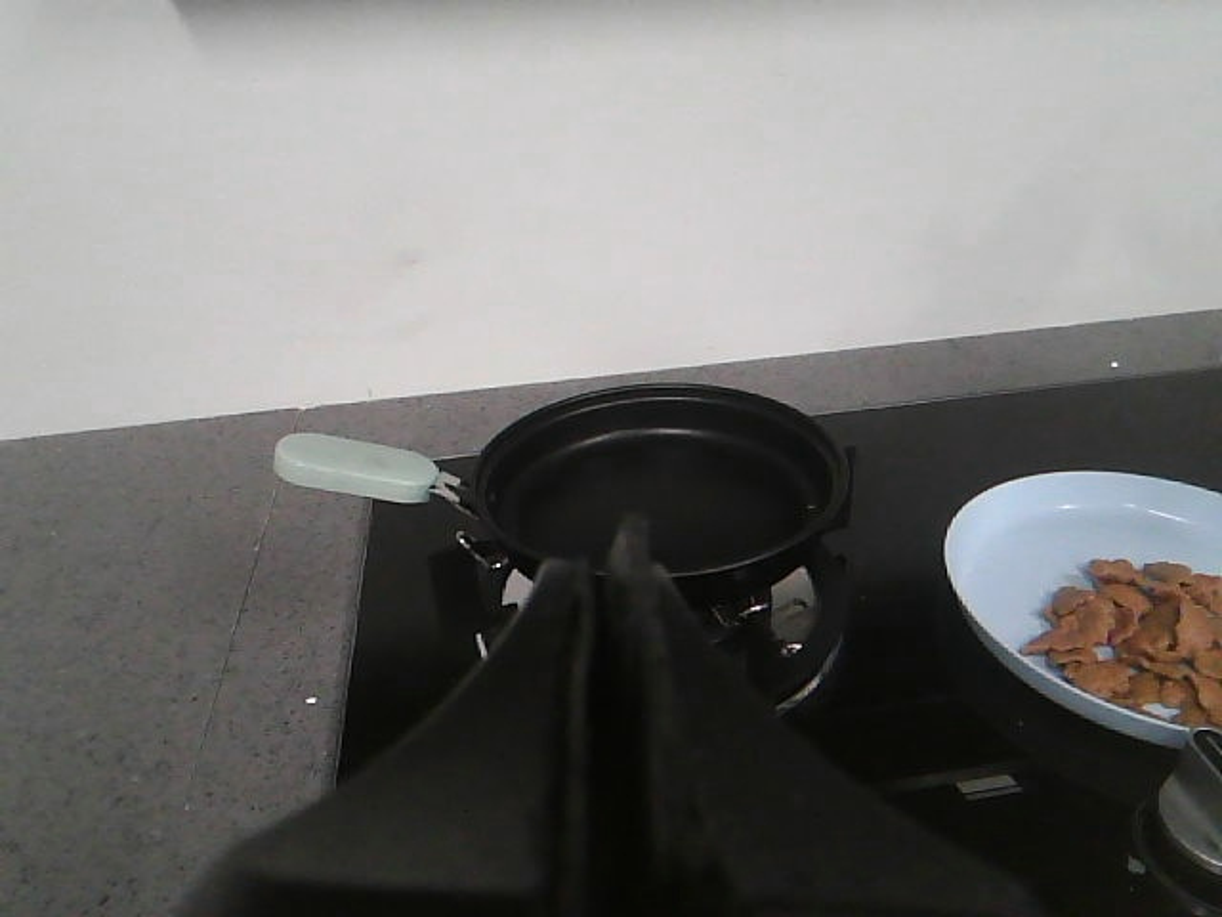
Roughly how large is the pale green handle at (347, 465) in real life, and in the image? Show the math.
True span: about 6.4 cm
Edge pixels: (276, 453), (436, 482)
Span in the image = sqrt((436 - 276)^2 + (482 - 453)^2) = 163 px
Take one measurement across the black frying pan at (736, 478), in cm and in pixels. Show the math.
True span: about 20.7 cm
Edge pixels: (340, 491), (846, 491)
Span in the image = 846 - 340 = 506 px
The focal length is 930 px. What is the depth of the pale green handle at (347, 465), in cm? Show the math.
Depth = focal length * true span / span in the image = 930 * 6.4 / 163 = 36.5 cm
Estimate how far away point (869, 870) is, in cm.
5.8
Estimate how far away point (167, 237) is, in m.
0.60
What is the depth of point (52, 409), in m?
0.65
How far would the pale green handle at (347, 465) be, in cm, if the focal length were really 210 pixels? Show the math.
Depth = focal length * true span / span in the image = 210 * 6.4 / 163 = 8.2 cm
